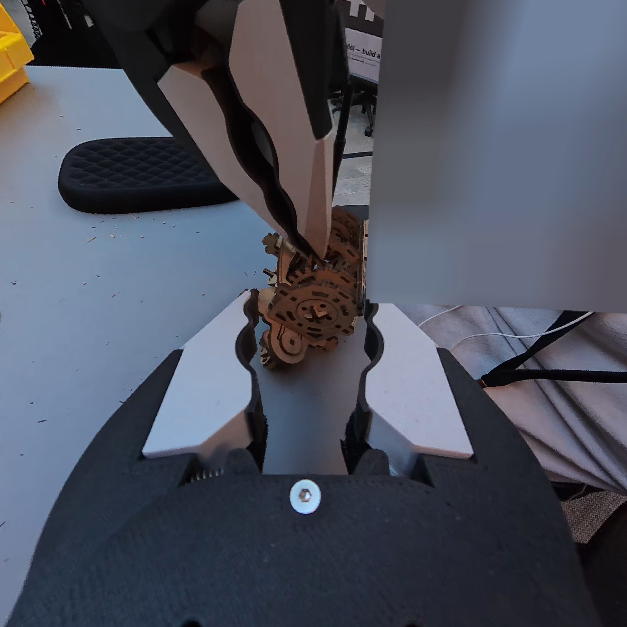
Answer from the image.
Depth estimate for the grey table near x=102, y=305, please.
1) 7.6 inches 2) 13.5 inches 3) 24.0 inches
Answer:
1)
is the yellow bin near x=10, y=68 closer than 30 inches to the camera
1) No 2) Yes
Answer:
2)
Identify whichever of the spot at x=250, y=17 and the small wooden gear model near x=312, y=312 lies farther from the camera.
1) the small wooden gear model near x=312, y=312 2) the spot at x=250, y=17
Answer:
1)
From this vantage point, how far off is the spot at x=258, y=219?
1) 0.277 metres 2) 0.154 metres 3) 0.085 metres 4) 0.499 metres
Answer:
1)
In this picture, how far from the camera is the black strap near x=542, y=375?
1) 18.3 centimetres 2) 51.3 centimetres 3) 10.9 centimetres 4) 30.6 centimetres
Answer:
1)
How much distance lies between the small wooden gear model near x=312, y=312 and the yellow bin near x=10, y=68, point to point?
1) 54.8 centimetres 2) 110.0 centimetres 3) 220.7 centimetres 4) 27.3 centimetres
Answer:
1)
